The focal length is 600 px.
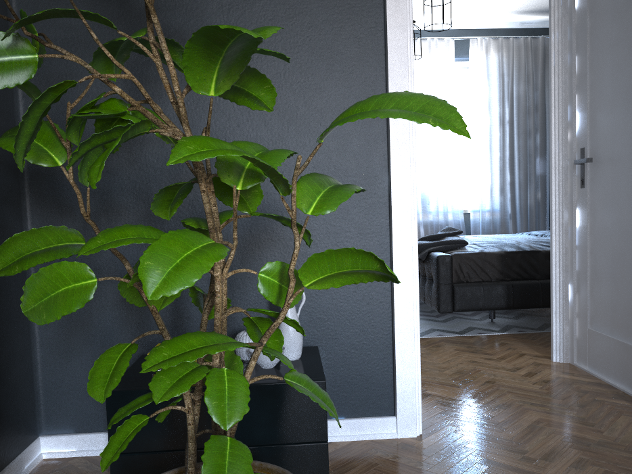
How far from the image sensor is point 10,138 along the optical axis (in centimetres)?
141

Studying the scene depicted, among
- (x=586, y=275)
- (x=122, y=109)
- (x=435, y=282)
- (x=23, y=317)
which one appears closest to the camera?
(x=122, y=109)

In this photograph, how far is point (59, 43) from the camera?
87.4 inches

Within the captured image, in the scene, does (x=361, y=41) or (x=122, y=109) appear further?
(x=361, y=41)

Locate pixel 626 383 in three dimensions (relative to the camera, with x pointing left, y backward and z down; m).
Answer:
(-1.45, -2.77, 0.68)

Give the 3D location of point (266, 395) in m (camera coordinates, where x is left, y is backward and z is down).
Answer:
(0.15, -1.78, 0.47)

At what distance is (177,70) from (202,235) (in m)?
1.34

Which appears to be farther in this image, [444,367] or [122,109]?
[444,367]

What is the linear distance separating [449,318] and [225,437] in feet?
12.6

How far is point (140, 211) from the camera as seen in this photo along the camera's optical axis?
2259 mm

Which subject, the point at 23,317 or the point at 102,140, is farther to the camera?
the point at 23,317

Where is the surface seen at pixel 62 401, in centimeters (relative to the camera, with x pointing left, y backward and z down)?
(96, -228, 63)

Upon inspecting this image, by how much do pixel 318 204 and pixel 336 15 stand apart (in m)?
1.26

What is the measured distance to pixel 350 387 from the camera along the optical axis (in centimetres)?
233

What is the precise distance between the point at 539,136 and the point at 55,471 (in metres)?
6.25

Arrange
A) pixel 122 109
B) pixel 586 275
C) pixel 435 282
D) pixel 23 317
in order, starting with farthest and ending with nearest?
1. pixel 435 282
2. pixel 586 275
3. pixel 23 317
4. pixel 122 109

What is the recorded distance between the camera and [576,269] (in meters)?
3.23

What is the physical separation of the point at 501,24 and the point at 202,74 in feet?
22.0

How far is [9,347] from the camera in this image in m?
2.06

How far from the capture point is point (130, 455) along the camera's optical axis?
5.80ft

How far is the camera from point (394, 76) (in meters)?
2.25

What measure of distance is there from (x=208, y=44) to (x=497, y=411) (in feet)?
6.82

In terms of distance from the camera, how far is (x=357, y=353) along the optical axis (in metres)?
2.33
